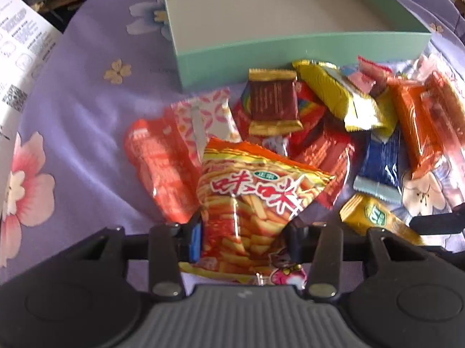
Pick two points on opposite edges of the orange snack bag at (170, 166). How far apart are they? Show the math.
Actual size: about 4.9 cm
Edge pixels: (141, 181), (189, 157)
Apparent size = sqrt((189 - 141)^2 + (181 - 157)^2) = 54 px
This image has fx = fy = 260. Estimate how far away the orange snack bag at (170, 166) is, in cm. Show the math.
Depth = focal length * actual size / apparent size = 260 * 4.9 / 54 = 23.6 cm
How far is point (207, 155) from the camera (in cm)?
15.4
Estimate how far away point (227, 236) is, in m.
0.119
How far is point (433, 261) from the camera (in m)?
0.061
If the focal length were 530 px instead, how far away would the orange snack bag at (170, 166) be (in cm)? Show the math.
Depth = focal length * actual size / apparent size = 530 * 4.9 / 54 = 48.1 cm
